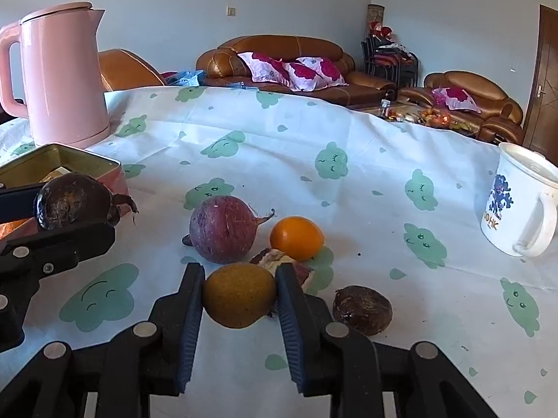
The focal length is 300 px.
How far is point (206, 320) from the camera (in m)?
0.179
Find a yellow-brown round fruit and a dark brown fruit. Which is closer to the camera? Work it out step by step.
Yellow-brown round fruit: at (240, 293), depth ≈ 10.3 cm
Dark brown fruit: at (358, 306), depth ≈ 16.1 cm
Comparison: 10.3 < 16.1
Closer: yellow-brown round fruit
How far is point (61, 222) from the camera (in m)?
0.124
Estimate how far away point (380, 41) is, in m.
3.346
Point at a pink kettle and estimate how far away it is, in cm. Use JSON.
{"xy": [65, 108], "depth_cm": 39.0}
